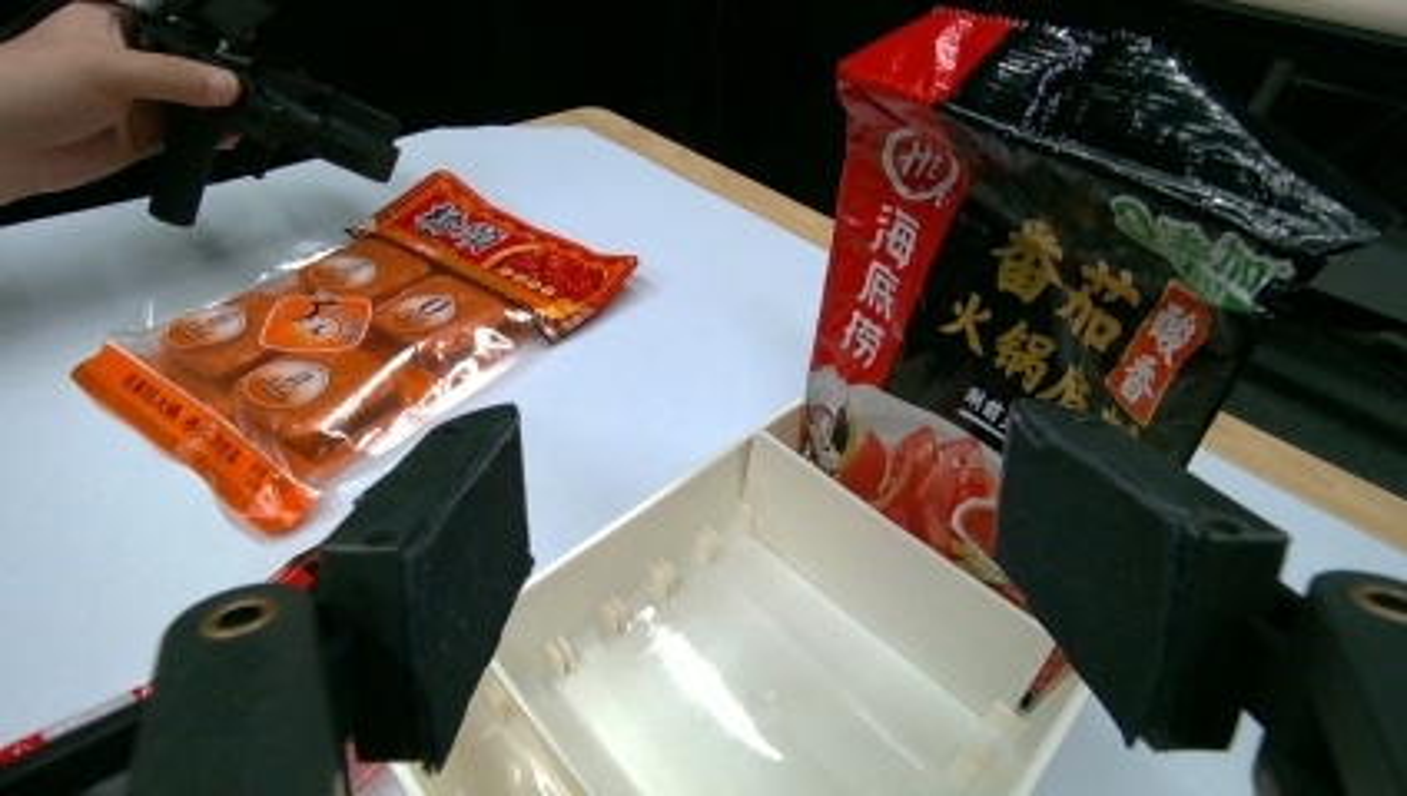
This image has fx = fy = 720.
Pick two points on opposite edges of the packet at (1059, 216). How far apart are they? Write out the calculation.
Real span ≈ 16.8 cm
Edge pixels: (855, 493), (1176, 59)
Span in pixels = √((1176 - 855)² + (493 - 59)²) = 540 px
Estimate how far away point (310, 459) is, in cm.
32.1
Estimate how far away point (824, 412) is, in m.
0.29
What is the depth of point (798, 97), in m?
1.67
